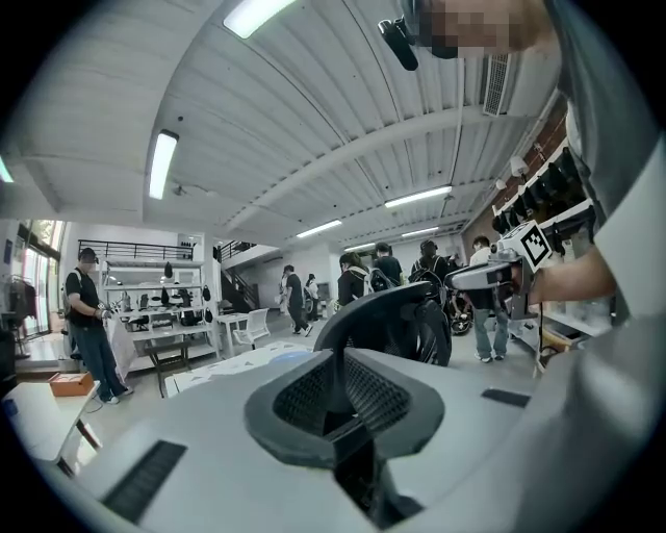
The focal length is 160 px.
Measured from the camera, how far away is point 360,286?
4.339 feet

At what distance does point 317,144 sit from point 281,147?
17.96 inches

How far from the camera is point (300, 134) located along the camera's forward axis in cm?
147.4

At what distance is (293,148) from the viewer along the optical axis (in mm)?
1664

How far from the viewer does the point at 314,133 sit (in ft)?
4.895

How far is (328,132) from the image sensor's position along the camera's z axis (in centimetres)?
149.8

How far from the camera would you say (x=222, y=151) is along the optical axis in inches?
55.46

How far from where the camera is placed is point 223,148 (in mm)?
1371

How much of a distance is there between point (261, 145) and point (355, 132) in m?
1.135

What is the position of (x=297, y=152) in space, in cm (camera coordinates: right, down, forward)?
(-49.1, -151.7, 174.9)

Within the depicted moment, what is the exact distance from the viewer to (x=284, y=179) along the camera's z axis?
2.241 meters

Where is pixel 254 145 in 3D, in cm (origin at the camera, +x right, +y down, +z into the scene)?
(-96.4, -148.3, 147.7)
